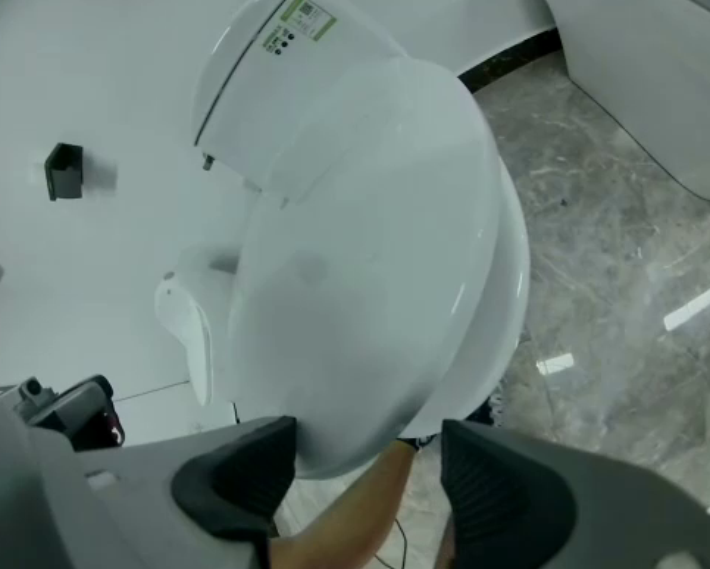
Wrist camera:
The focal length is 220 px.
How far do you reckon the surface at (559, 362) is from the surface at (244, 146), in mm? About 825 mm
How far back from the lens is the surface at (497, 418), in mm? About 426 mm
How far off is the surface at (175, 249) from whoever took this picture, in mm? About 997 mm
